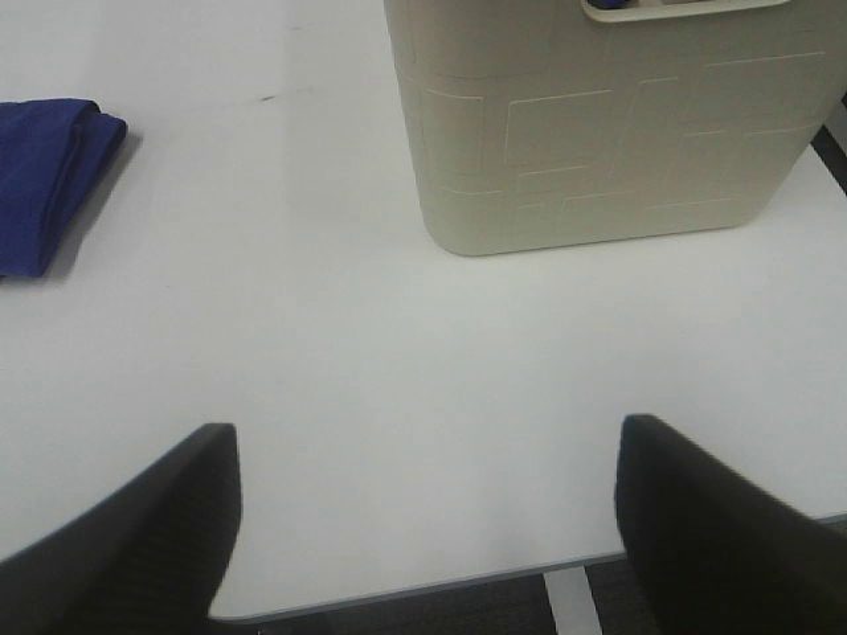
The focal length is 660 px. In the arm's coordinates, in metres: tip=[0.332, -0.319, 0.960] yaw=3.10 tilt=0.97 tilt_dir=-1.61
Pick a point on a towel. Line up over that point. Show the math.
Towel: pixel (57, 142)
Spot straight below the gripper: (411, 627)
Gap right in the image ~ -0.214 m
Gap up in the image ~ 0.264 m
Image right, in the arm's axes = (cos(yaw), sin(yaw)) = (cos(3.10), sin(3.10)) = (-0.999, 0.042)
Image up, in the arm's axes = (-sin(yaw), cos(yaw)) = (-0.042, -0.999)
Move = gap right * image right + gap up * image up = -0.214 * (-0.999, 0.042) + 0.264 * (-0.042, -0.999) = (0.203, -0.273) m
New position = tip + move = (0.332, -0.319) + (0.203, -0.273) = (0.535, -0.592) m
Length of the move = sqrt(0.203**2 + (-0.273)**2) = 0.340 m
Lined up before the move (within 0.02 m)? 0.340 >= 0.02, so no
